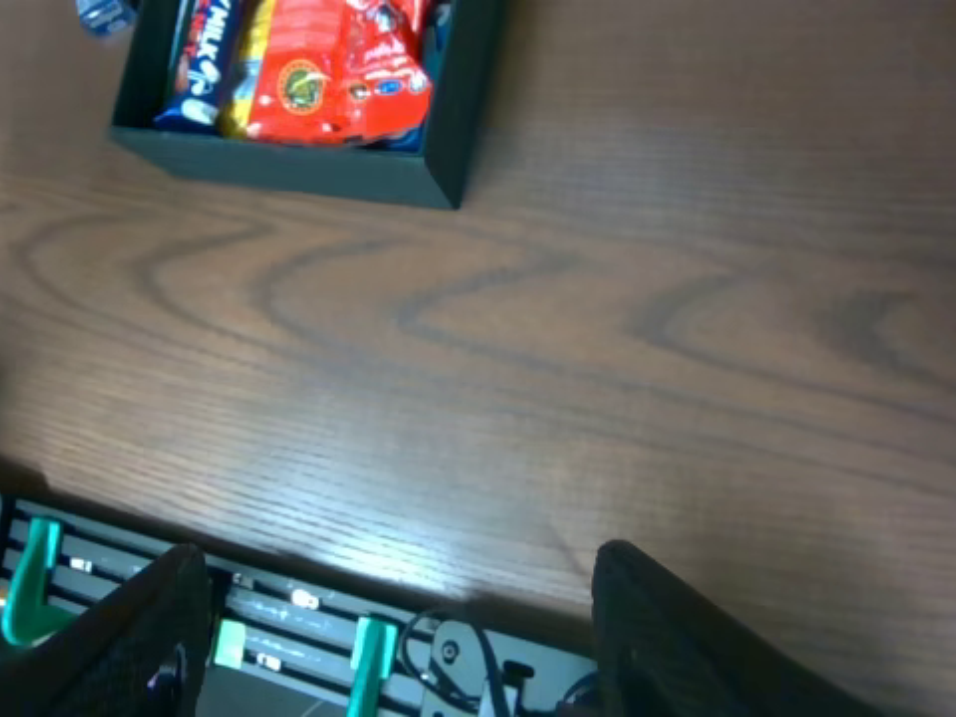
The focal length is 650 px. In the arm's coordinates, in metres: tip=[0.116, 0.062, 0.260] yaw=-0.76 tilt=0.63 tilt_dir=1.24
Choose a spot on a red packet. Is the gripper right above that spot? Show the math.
Red packet: at (343, 82)
Going straight down, the gripper lands at: (539, 485)
Gap right in the image ~ -0.094 m
Gap up in the image ~ 0.215 m
Image right, in the arm's axes = (cos(yaw), sin(yaw)) = (cos(-0.76), sin(-0.76)) = (0.725, -0.689)
Image up, in the arm's axes = (-sin(yaw), cos(yaw)) = (0.689, 0.725)
Move = gap right * image right + gap up * image up = -0.094 * (0.725, -0.689) + 0.215 * (0.689, 0.725) = (0.080, 0.221) m
New position = tip + move = (0.116, 0.062) + (0.080, 0.221) = (0.196, 0.283) m
Length of the move = sqrt(0.080**2 + 0.221**2) = 0.235 m
Lined up (within 0.02 m)? 0.235 >= 0.02, so no
